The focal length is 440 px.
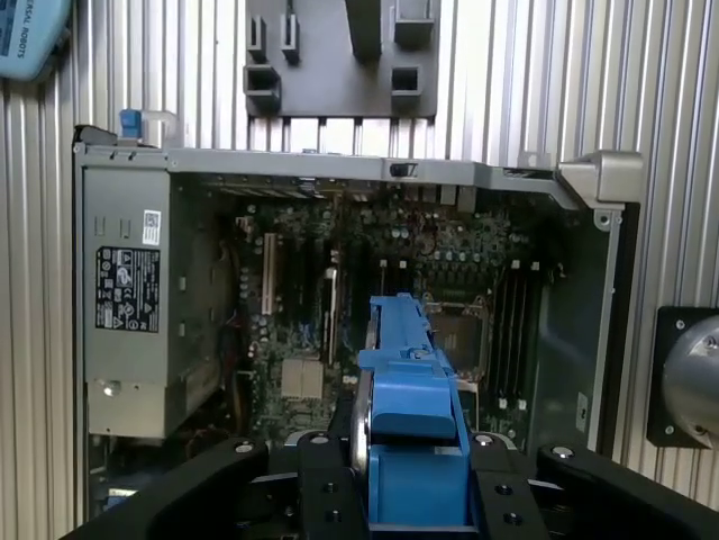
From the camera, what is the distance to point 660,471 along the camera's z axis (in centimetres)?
50.7

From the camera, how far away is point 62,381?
0.523 m

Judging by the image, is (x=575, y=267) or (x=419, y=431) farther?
(x=575, y=267)

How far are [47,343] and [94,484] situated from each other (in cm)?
23.6

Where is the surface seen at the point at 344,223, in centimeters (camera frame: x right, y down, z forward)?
(-1.8, -5.2, 46.8)

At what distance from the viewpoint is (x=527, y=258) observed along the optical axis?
0.461 m

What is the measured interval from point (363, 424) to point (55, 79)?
0.571 m

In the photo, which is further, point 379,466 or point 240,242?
point 240,242

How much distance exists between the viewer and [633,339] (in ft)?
1.617

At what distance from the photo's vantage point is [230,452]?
0.314 feet

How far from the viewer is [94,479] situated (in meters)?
0.365

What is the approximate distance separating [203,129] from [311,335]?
0.257 m

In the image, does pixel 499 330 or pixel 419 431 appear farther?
pixel 499 330

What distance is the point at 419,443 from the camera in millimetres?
100

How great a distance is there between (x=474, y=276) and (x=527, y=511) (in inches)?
15.84

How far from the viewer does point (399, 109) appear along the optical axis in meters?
0.469

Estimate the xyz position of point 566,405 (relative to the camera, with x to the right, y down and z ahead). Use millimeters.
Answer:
(186, 120, 395)
